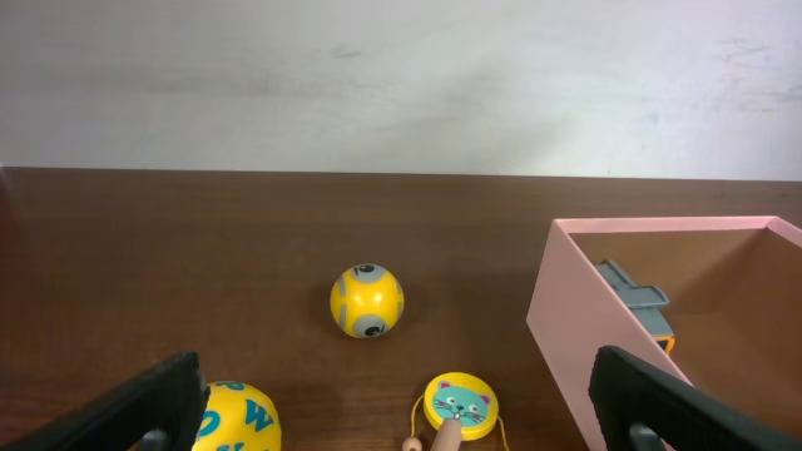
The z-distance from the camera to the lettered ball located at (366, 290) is 305 mm.
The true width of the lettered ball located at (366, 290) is 57 mm.
